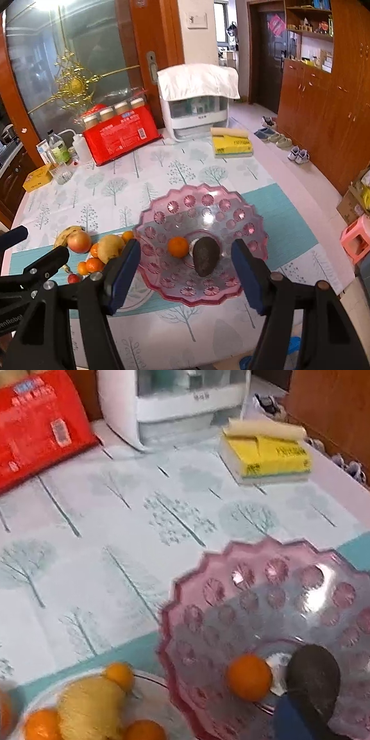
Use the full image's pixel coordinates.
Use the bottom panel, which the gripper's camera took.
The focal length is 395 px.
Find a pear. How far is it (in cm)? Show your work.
Pixel: (93, 717)
Opposite edges: (56, 712), (122, 720)
Size in pixels = sqrt((122 - 56)^2 + (720 - 712)^2) = 66 px
Real size ≈ 5.6 cm
Depth = focal length * real size / size in pixels = 395 * 5.6 / 66 = 33.5 cm
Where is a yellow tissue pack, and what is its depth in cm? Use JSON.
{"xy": [266, 454], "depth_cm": 57.5}
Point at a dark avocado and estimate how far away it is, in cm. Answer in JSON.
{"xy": [312, 678], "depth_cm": 33.0}
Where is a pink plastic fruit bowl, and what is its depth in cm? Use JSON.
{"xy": [326, 610], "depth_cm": 41.2}
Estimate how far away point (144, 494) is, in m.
0.593
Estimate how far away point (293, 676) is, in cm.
33.5
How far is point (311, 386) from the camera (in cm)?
191.1
